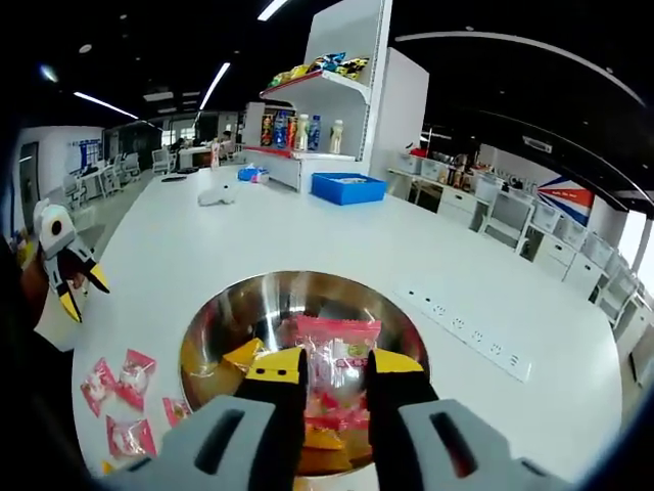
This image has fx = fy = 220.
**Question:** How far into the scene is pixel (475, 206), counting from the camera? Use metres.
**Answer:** The estimated depth of pixel (475, 206) from the camera is 1.776 metres.

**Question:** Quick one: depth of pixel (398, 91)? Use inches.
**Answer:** Pixel (398, 91) is at a depth of 87.6 inches.

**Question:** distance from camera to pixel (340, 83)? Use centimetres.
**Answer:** In camera coordinates, pixel (340, 83) has a depth of 72.6 centimetres.

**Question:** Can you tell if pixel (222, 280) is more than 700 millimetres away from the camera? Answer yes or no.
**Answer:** No.

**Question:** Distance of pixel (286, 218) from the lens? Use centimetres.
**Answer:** The range from the camera to pixel (286, 218) is 60.5 centimetres.

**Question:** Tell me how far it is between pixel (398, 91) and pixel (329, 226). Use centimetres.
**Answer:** The vector from pixel (398, 91) to pixel (329, 226) has a length of 269.8 centimetres.

